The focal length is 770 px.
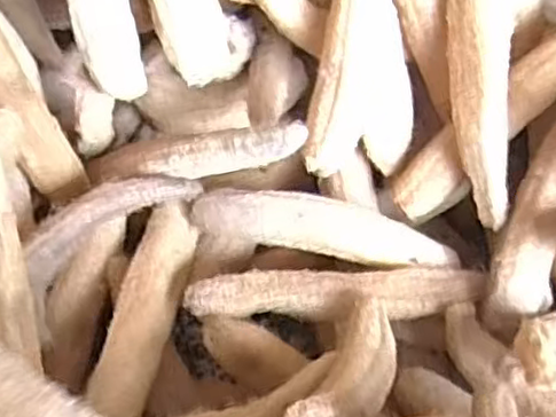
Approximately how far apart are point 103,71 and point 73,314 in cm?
28.2

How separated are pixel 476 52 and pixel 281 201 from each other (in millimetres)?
280

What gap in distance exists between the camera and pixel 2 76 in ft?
2.776

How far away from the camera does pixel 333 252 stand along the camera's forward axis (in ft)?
3.002

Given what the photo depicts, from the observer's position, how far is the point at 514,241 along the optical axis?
0.891 metres

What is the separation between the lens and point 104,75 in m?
0.862

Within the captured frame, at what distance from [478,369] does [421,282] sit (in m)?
0.116

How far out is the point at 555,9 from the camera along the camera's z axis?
1.137m

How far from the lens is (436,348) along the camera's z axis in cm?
94.1

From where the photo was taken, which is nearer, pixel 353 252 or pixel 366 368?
pixel 366 368

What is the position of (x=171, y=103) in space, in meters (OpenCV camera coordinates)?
(-0.150, -0.148, 1.080)

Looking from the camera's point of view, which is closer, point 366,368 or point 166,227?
point 366,368

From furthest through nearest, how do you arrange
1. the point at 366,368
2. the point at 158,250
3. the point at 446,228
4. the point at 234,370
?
the point at 446,228 > the point at 158,250 > the point at 234,370 > the point at 366,368

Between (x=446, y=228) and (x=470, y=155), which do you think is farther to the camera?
(x=446, y=228)

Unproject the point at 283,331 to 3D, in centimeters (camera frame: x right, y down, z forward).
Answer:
(0.8, 17.6, 109.5)

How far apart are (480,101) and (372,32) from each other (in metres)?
0.147

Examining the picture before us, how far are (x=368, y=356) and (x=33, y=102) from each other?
0.482 m

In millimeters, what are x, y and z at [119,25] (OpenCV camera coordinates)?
(-175, -203, 852)

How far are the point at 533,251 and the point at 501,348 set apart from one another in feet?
0.413

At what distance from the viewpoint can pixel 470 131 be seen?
2.929 ft

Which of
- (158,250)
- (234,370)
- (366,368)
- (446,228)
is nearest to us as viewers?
(366,368)

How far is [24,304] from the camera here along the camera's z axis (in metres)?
0.764

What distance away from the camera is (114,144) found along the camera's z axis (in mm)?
1126
